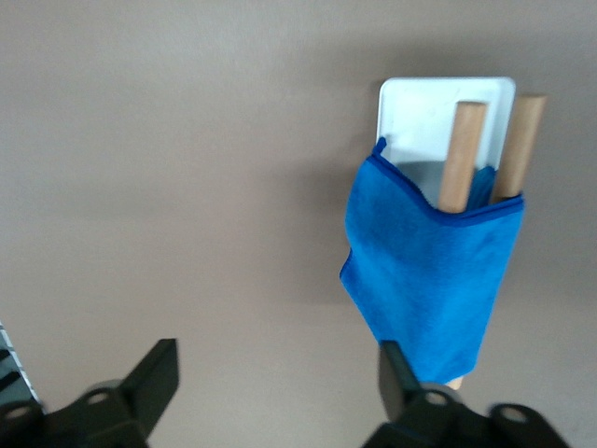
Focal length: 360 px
Q: Is the separation between the towel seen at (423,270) and the tool tip below 5.6 cm?
(A) No (B) Yes
A: A
